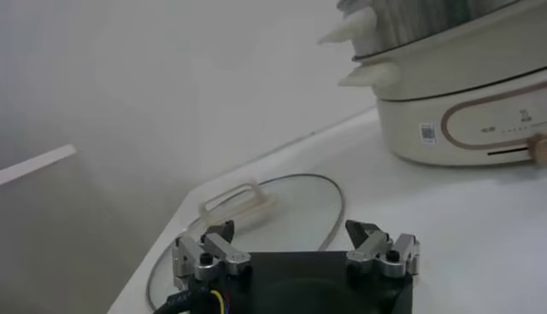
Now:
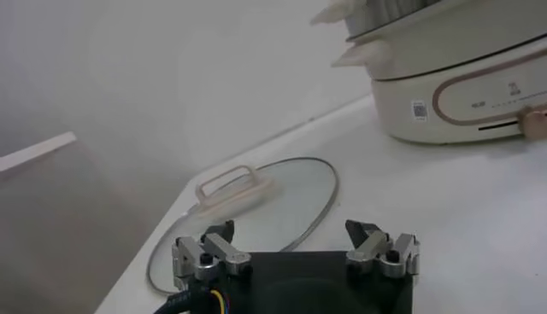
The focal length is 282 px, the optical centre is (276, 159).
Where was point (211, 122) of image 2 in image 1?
[213, 134]
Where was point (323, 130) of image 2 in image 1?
[326, 145]
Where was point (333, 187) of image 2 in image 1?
[340, 207]
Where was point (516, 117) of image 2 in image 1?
[526, 143]
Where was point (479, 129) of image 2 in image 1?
[488, 154]
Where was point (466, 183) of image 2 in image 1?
[476, 208]
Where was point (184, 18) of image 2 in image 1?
[188, 31]
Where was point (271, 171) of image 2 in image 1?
[274, 187]
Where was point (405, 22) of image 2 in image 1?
[415, 46]
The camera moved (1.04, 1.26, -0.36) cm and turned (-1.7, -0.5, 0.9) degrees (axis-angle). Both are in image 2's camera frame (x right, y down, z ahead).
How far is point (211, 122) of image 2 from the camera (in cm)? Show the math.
In image 1: (213, 134)
Lens distortion: small
With the camera's turn undone = (213, 134) rotated by (1.7, 0.5, -0.9) degrees = (215, 127)
Disparity in y = 127 - 122 = 5 px, too small to triangulate
Estimated depth ~ 70.1 cm
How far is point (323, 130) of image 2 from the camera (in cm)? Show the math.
In image 1: (326, 145)
Lens distortion: small
With the camera's turn undone = (326, 145) rotated by (1.7, 0.5, -0.9) degrees = (328, 136)
Disparity in y = 136 - 130 = 6 px, too small to triangulate
Estimated depth ~ 58.5 cm
